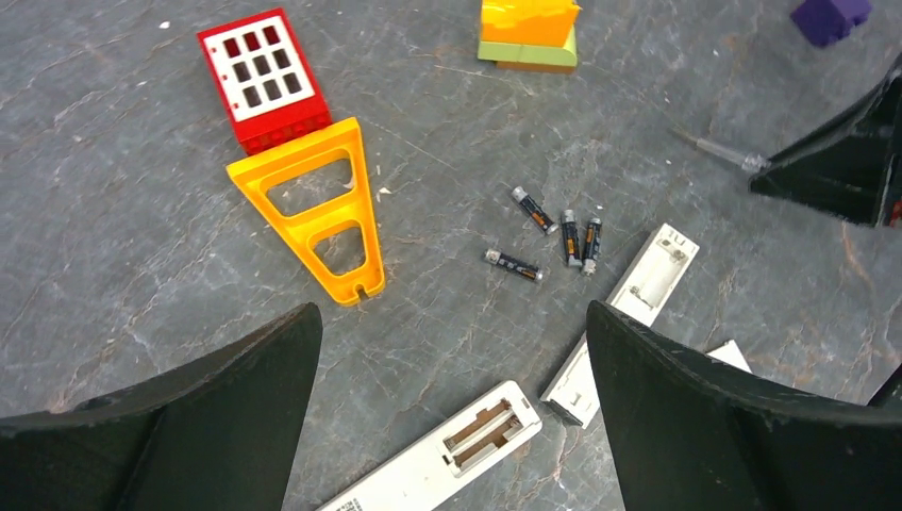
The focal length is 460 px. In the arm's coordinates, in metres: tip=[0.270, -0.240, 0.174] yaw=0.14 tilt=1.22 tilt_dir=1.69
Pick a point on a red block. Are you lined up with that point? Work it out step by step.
Red block: at (270, 93)
Going straight down, the gripper lands at: (438, 366)
Error right in the image ~ -0.117 m
Error up in the image ~ 0.178 m
Image right, in the arm's axes = (cos(yaw), sin(yaw)) = (cos(0.14), sin(0.14)) = (0.990, 0.140)
Image up, in the arm's axes = (-sin(yaw), cos(yaw)) = (-0.140, 0.990)
Move = error right * image right + error up * image up = -0.117 * (0.990, 0.140) + 0.178 * (-0.140, 0.990) = (-0.141, 0.160) m
Goal = tip + move = (0.270, -0.240) + (-0.141, 0.160) = (0.129, -0.080) m
Length of the move = sqrt((-0.141)**2 + 0.160**2) = 0.213 m
Lined up (within 0.02 m)? 0.213 >= 0.02, so no
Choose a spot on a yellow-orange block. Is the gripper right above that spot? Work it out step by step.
Yellow-orange block: at (330, 144)
Going straight down, the gripper lands at: (438, 366)
Error right in the image ~ -0.079 m
Error up in the image ~ 0.154 m
Image right, in the arm's axes = (cos(yaw), sin(yaw)) = (cos(0.14), sin(0.14)) = (0.990, 0.140)
Image up, in the arm's axes = (-sin(yaw), cos(yaw)) = (-0.140, 0.990)
Move = error right * image right + error up * image up = -0.079 * (0.990, 0.140) + 0.154 * (-0.140, 0.990) = (-0.100, 0.141) m
Goal = tip + move = (0.270, -0.240) + (-0.100, 0.141) = (0.170, -0.099) m
Length of the move = sqrt((-0.100)**2 + 0.141**2) = 0.173 m
Lined up (within 0.02 m)? 0.173 >= 0.02, so no
